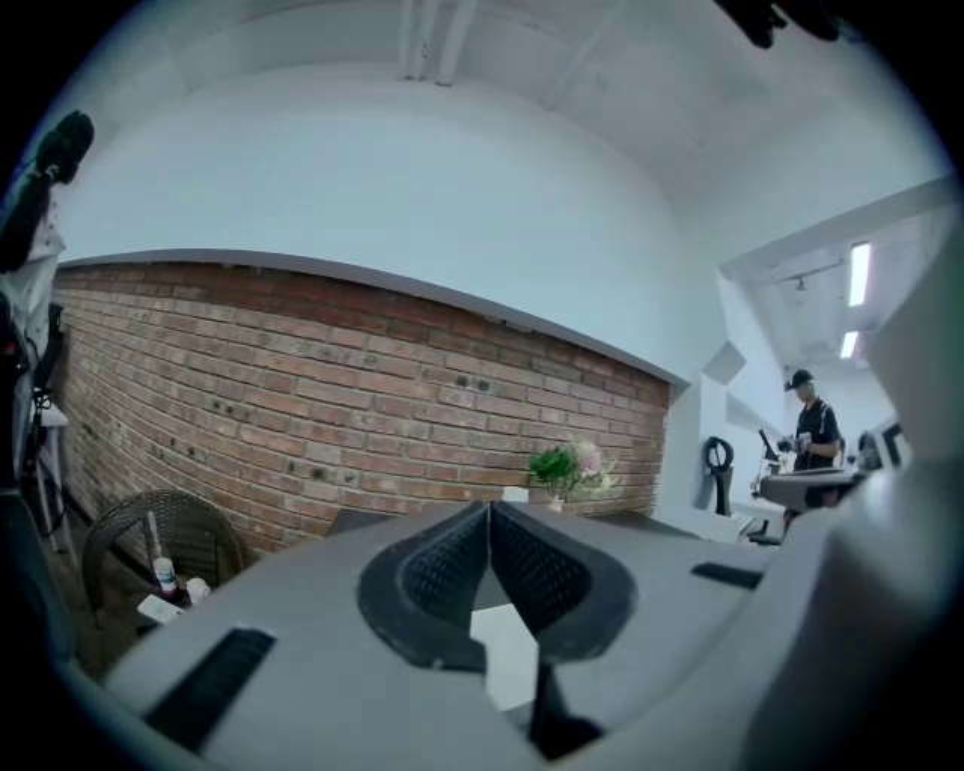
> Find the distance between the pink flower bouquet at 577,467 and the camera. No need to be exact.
Roughly 0.60 meters.
